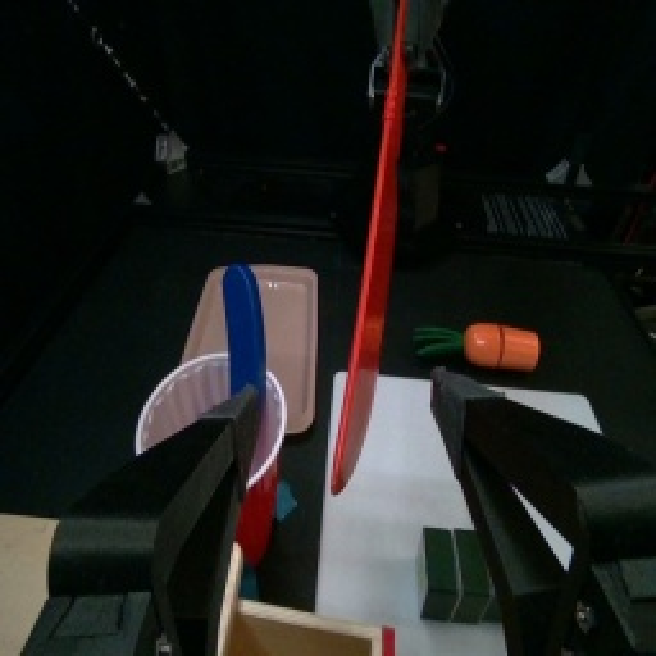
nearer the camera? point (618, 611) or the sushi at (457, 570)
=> Point (618, 611)
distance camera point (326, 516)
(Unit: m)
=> Approximately 0.375 meters
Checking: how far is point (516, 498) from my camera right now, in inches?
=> Approximately 4.5 inches
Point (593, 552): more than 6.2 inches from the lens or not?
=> Nope
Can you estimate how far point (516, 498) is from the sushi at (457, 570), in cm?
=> Approximately 21.6 centimeters
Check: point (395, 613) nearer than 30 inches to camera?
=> Yep
